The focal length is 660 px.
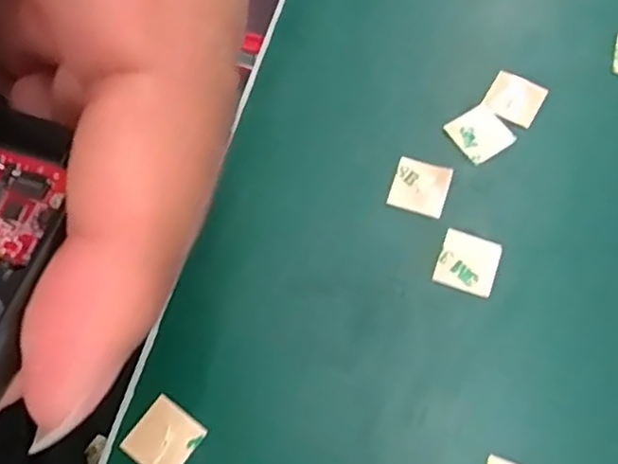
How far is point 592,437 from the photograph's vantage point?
6.16 inches

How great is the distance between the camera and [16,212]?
0.091m

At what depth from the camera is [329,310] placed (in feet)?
0.557

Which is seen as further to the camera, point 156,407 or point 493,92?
point 493,92

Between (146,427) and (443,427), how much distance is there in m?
0.072

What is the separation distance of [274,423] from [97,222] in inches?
3.84

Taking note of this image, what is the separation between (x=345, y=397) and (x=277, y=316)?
2.7 centimetres

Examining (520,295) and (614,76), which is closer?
(520,295)

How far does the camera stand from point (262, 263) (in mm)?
177

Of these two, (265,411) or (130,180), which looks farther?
(265,411)

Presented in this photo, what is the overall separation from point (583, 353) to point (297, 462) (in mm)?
76

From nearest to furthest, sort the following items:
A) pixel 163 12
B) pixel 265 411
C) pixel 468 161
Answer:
pixel 163 12, pixel 265 411, pixel 468 161

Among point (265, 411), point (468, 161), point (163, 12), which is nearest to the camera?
point (163, 12)

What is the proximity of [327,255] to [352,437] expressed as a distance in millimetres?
48

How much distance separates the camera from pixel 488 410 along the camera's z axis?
6.27 inches

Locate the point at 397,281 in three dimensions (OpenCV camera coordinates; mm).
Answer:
(23, 13, 173)

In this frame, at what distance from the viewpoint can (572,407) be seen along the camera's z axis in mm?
160

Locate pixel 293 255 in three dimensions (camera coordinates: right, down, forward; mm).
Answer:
(-4, 6, 179)

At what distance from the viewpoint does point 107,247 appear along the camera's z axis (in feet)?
0.247

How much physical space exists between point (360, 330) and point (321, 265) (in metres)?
0.021

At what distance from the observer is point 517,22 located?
0.674 ft

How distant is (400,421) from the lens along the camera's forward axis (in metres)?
0.157

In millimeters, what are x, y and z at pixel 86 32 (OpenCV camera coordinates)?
(-25, -22, 74)
